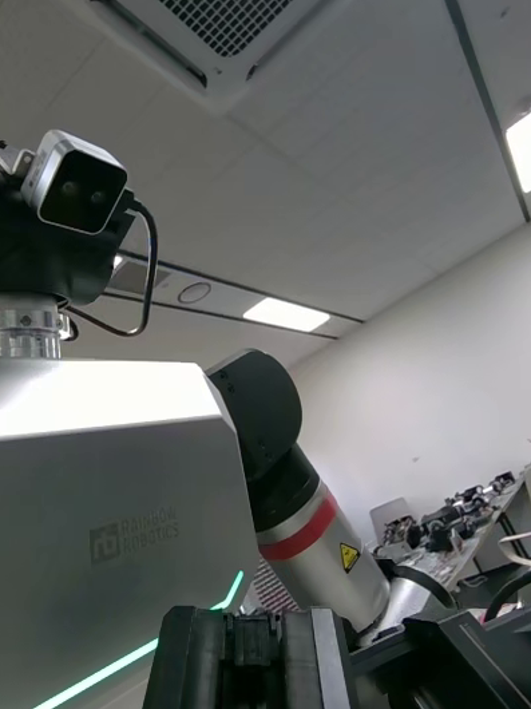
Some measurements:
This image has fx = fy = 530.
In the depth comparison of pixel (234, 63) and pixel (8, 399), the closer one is pixel (8, 399).
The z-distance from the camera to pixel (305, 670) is 87 mm.
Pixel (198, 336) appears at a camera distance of 4298 mm.
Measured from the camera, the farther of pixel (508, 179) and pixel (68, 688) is pixel (508, 179).
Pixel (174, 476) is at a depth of 277 mm.
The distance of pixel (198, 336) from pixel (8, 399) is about 4096 mm.
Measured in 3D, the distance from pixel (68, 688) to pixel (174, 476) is 104 mm.
